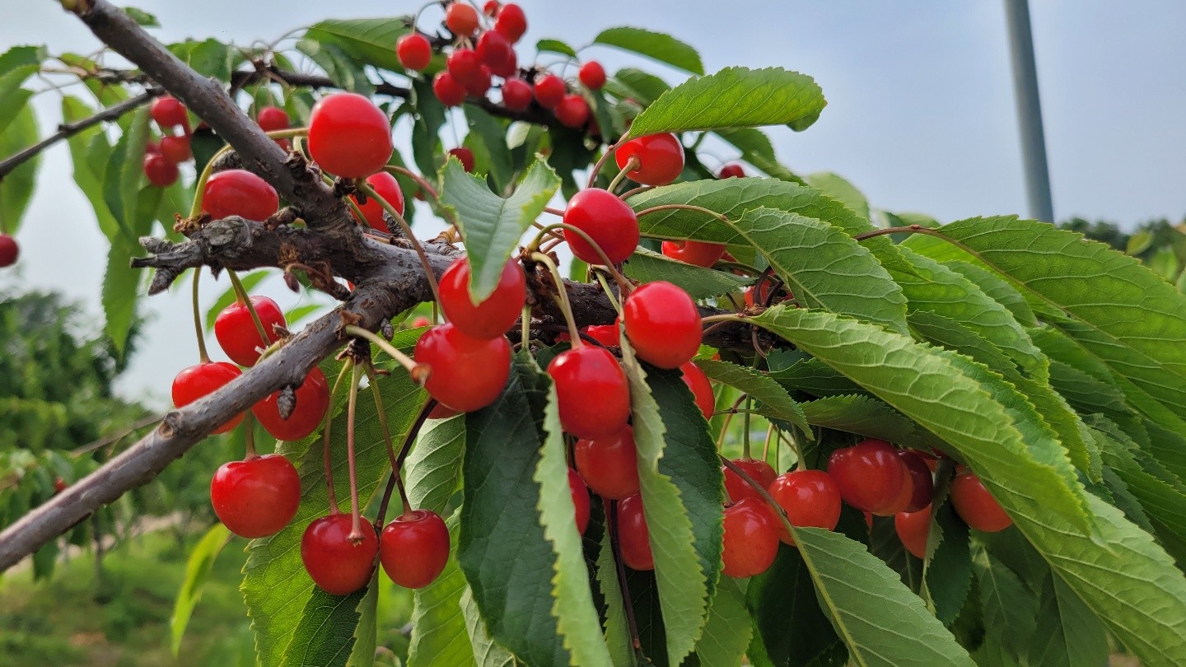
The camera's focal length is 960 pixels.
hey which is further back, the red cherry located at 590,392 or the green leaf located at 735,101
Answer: The green leaf.
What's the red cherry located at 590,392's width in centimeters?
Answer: 2.1cm.
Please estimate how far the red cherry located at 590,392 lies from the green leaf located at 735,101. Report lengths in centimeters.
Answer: 12.0cm.
